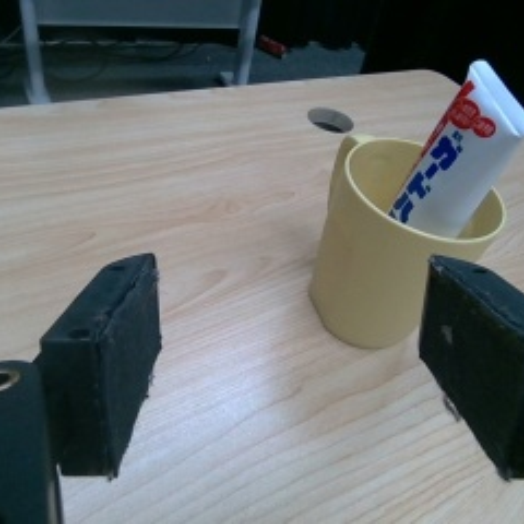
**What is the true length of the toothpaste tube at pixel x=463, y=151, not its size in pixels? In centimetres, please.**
Around 6.7 centimeters

